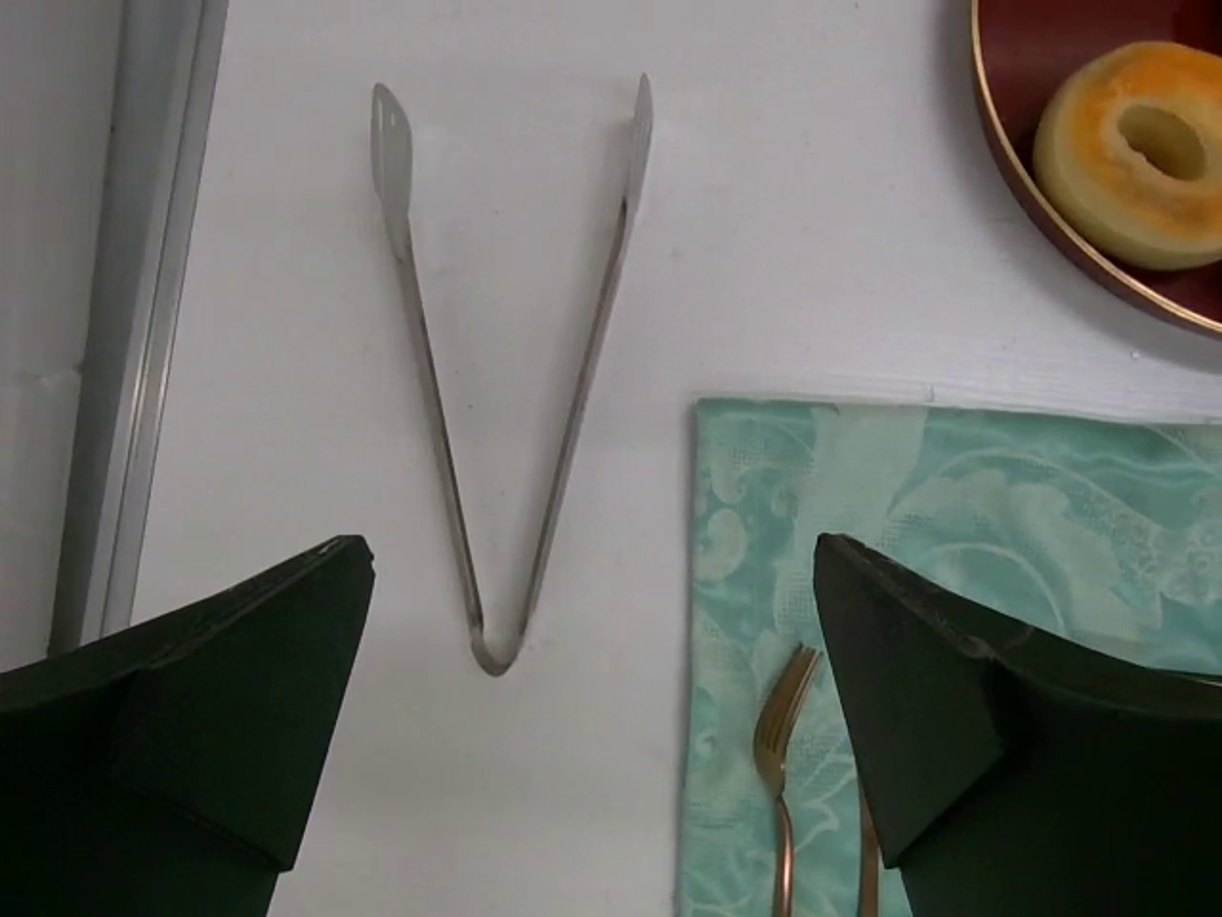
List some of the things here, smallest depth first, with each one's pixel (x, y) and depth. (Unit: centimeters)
- bread ring: [1129, 149], 29.6 cm
- green cloth placemat: [1108, 537], 31.2 cm
- fork: [776, 723], 31.6 cm
- metal tongs: [390, 128], 37.7 cm

